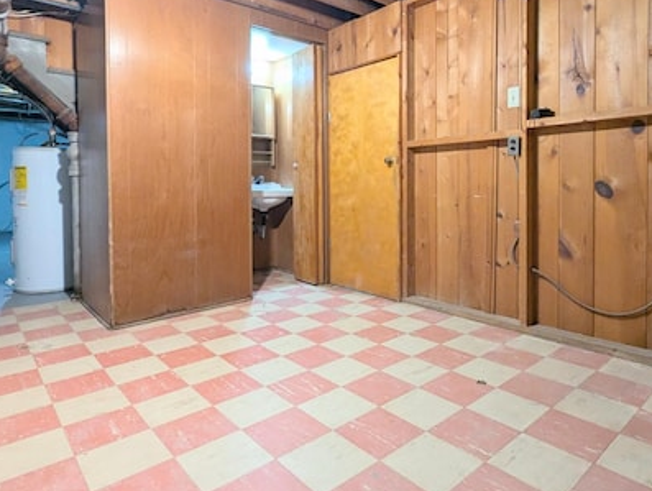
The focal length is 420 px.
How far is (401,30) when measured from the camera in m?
2.93

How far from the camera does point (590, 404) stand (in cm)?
175

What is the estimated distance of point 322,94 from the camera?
362 cm

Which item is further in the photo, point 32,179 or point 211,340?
point 32,179

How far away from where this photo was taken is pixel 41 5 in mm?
3094

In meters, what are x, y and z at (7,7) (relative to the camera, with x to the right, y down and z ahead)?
(-1.97, -1.50, 2.61)

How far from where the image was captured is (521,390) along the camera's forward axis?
1892 mm

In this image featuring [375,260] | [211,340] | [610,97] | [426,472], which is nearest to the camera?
[426,472]

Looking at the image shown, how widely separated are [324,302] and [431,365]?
1275 millimetres

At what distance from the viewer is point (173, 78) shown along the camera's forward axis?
2.81 meters

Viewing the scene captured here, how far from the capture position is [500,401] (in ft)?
5.93

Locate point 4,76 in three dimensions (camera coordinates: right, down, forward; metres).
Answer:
(-2.58, -1.39, 3.47)

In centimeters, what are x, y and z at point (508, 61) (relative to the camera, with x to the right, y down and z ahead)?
(115, -116, 244)

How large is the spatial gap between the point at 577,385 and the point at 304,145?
275 centimetres

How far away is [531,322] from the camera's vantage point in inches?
100

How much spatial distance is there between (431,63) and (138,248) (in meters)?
2.38

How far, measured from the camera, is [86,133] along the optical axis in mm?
3152

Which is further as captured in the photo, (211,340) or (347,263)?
(347,263)

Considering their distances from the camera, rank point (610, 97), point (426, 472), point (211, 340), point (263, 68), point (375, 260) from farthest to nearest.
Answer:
point (263, 68) → point (375, 260) → point (211, 340) → point (610, 97) → point (426, 472)

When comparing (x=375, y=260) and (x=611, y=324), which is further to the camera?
(x=375, y=260)

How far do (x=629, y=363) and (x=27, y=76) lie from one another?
427 centimetres

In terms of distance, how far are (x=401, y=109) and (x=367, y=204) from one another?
82 centimetres

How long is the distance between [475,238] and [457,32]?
4.70ft
